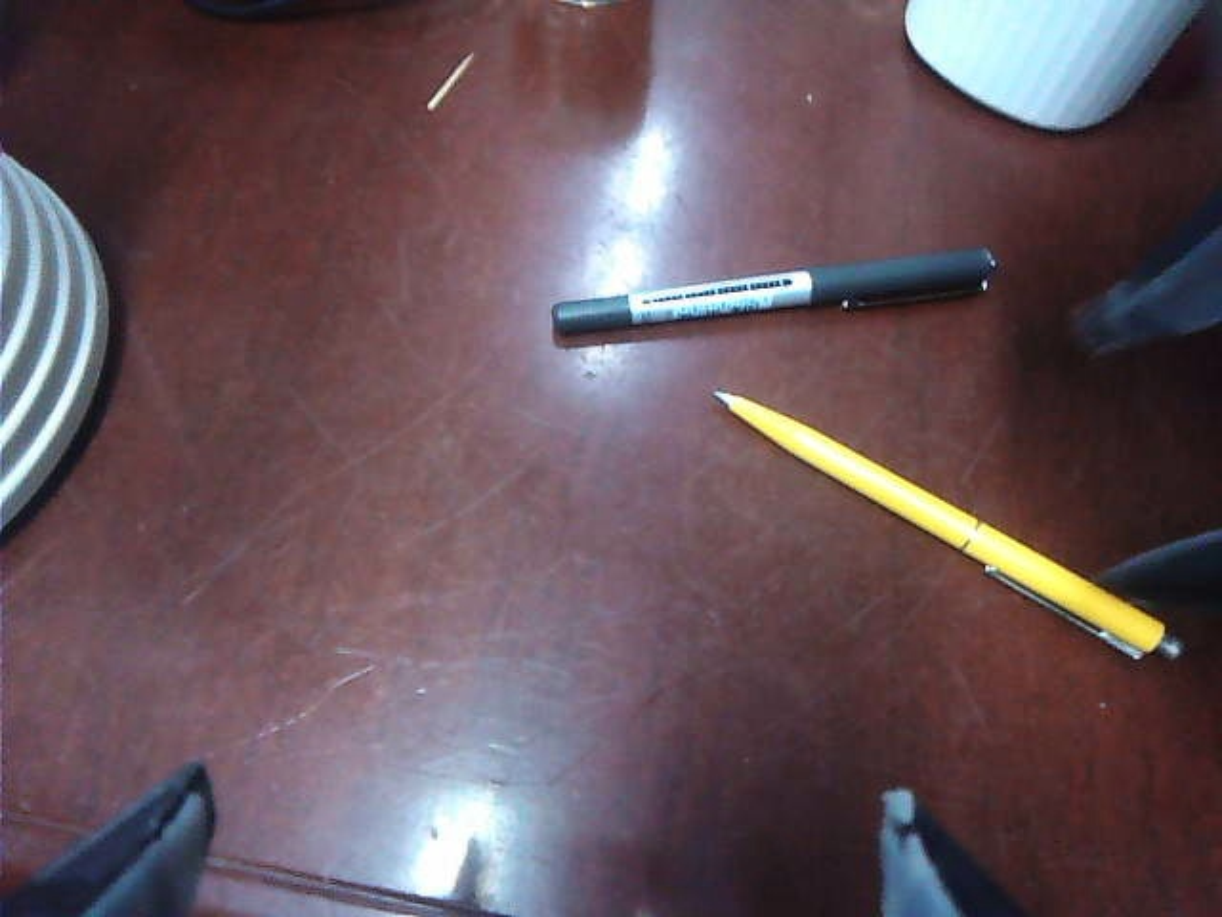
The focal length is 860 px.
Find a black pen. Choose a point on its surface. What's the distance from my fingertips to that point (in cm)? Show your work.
Where the fingertips would meet: pixel (542, 808), depth ≈ 9.5 cm
Black pen: pixel (940, 276), depth ≈ 26.3 cm
Ahead = object depth − fingertip depth = 26.3 − 9.5 = 16.8 cm
Right of the fingertips ≈ 10.4 cm
Down from the fingertips ≈ -9.4 cm
Total distance = √(ahead² + right² + down²) = √(16.8² + 10.4² + (-9.4)²) = 21.9 cm
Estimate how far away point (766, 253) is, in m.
0.28
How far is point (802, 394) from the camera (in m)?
0.26
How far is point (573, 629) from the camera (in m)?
0.23
